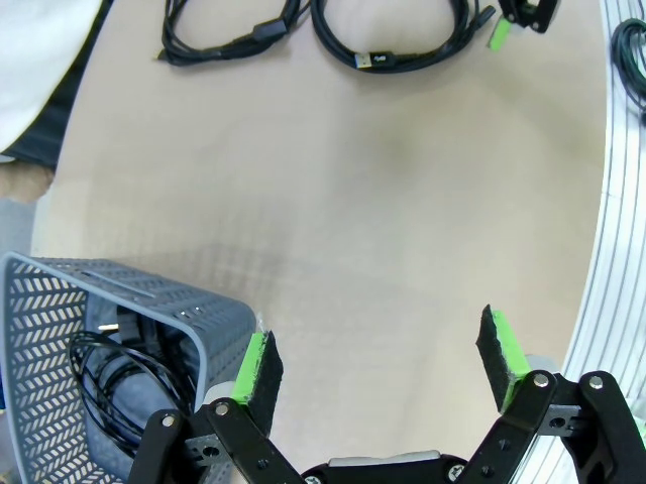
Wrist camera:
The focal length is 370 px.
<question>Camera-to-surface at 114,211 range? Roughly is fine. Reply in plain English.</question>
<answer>The surface at 114,211 lies at roughly 347 mm from the camera.</answer>
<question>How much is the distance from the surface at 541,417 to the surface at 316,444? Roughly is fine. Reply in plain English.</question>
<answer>Taking depth into account, the surface at 541,417 and the surface at 316,444 are 299 mm apart.</answer>
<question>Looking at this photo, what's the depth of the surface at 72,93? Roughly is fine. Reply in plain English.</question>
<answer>The depth at the surface at 72,93 is 364 mm.</answer>
